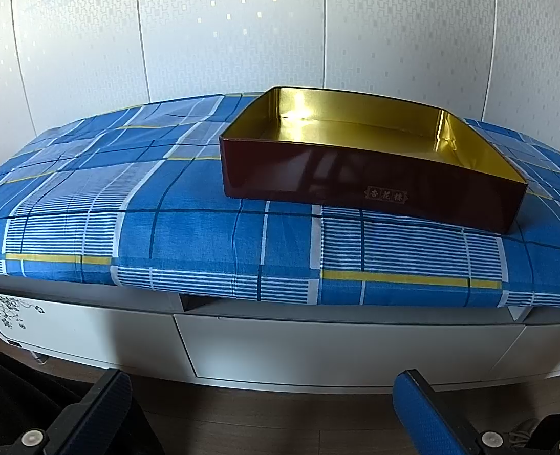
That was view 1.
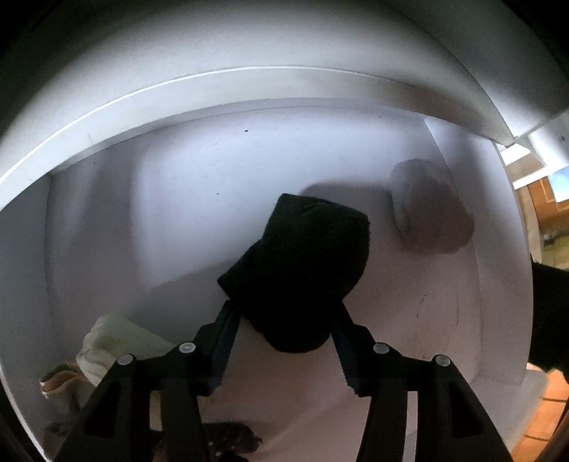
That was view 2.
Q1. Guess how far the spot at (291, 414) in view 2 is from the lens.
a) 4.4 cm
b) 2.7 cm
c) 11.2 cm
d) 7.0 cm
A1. c

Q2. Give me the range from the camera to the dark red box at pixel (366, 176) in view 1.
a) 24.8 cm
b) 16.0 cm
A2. a

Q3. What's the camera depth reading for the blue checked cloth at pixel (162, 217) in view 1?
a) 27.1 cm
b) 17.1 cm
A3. a

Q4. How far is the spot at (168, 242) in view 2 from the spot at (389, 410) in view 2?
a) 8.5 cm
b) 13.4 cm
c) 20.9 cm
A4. b

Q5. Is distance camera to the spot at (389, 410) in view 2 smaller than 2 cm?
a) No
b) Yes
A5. a

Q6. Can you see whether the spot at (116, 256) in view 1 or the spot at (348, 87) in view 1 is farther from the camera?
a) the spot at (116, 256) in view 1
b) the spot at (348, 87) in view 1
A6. b

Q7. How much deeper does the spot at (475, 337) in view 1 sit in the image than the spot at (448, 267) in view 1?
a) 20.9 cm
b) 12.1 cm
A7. b

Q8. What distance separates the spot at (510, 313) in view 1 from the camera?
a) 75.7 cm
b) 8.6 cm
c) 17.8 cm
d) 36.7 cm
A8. d

